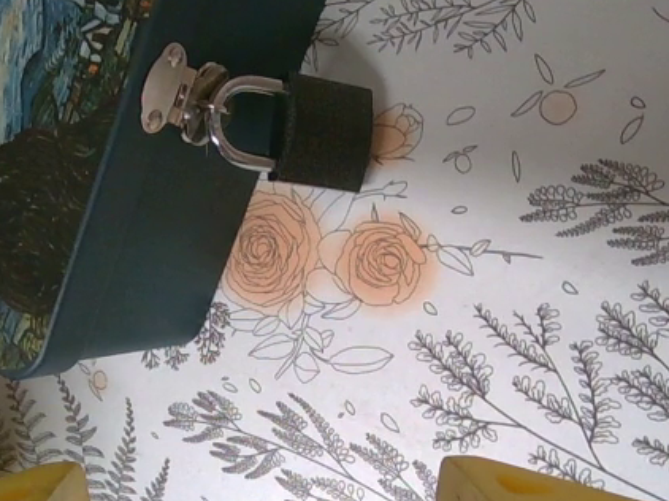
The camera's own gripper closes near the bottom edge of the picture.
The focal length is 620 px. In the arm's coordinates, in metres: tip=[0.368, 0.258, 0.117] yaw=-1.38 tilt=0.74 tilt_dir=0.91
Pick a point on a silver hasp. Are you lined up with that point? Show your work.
Silver hasp: at (173, 86)
Where the gripper would land if it went straight down: (439, 399)
Offset right in the image ~ -0.046 m
Offset up in the image ~ 0.083 m
Image right, in the arm's axes = (cos(yaw), sin(yaw)) = (cos(-1.38), sin(-1.38)) = (0.190, -0.982)
Image up, in the arm's axes = (-sin(yaw), cos(yaw)) = (0.982, 0.190)
Move = offset right * image right + offset up * image up = -0.046 * (0.190, -0.982) + 0.083 * (0.982, 0.190) = (0.073, 0.061) m
Goal = tip + move = (0.368, 0.258) + (0.073, 0.061) = (0.441, 0.319) m
Distance to move = sqrt(0.073**2 + 0.061**2) = 0.095 m
Lined up (within 0.02 m)? 0.095 >= 0.02, so no
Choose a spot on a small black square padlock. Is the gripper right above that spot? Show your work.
Small black square padlock: at (324, 135)
Where the gripper would land if it went straight down: (439, 399)
Offset right in the image ~ -0.023 m
Offset up in the image ~ 0.077 m
Image right, in the arm's axes = (cos(yaw), sin(yaw)) = (cos(-1.38), sin(-1.38)) = (0.190, -0.982)
Image up, in the arm's axes = (-sin(yaw), cos(yaw)) = (0.982, 0.190)
Move = offset right * image right + offset up * image up = -0.023 * (0.190, -0.982) + 0.077 * (0.982, 0.190) = (0.071, 0.037) m
Goal = tip + move = (0.368, 0.258) + (0.071, 0.037) = (0.439, 0.295) m
Distance to move = sqrt(0.071**2 + 0.037**2) = 0.080 m
Lined up (within 0.02 m)? 0.080 >= 0.02, so no
